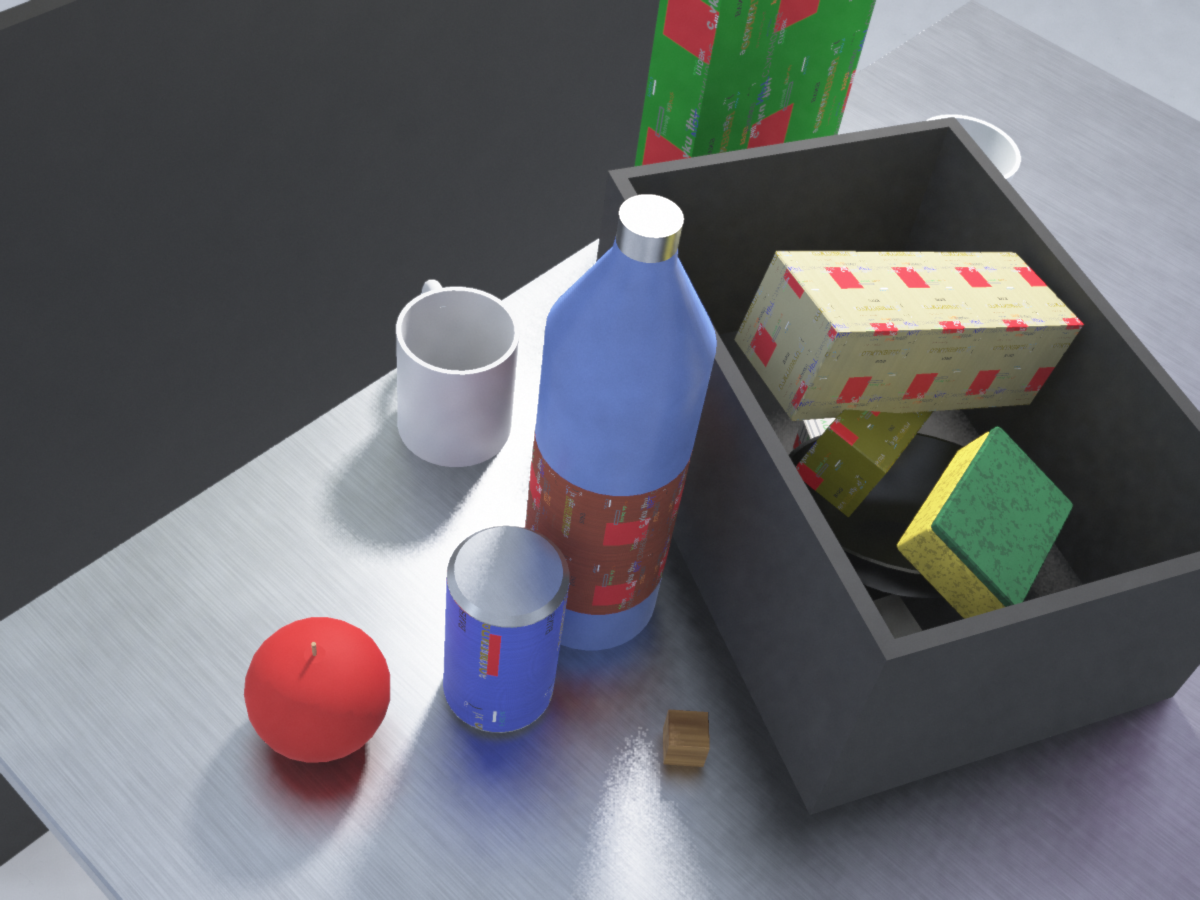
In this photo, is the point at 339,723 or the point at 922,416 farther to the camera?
the point at 922,416

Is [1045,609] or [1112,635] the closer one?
[1045,609]

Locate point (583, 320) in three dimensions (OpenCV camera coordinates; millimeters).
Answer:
(-8, -63, 671)

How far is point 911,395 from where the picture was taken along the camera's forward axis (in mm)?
829

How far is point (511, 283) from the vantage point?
175.0cm

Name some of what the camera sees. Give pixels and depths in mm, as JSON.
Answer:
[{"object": "box", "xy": [903, 331], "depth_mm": 779}, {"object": "bottle", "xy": [619, 423], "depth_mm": 688}]

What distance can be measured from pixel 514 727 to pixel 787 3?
54.4 cm

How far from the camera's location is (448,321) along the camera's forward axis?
0.931 metres

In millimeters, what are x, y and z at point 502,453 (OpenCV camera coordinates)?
(-67, 2, 944)

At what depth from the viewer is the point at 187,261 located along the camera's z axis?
128.4 cm

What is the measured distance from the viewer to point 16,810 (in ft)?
5.280

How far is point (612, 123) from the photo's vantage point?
1706 millimetres

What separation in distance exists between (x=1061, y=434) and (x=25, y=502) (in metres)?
0.945

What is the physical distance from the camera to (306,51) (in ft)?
4.070

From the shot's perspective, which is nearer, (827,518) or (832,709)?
(832,709)

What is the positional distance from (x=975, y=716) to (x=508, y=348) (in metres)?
0.379

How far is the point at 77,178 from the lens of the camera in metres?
1.130

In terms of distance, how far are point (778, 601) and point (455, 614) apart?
7.15 inches
